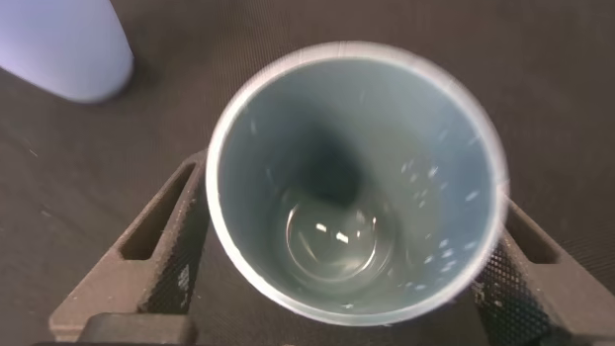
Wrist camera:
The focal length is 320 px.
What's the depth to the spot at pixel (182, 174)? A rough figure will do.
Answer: approx. 11 cm
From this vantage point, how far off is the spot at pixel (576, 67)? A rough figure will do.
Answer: approx. 21 cm
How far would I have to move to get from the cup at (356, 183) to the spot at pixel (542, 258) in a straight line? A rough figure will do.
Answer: approx. 8 cm
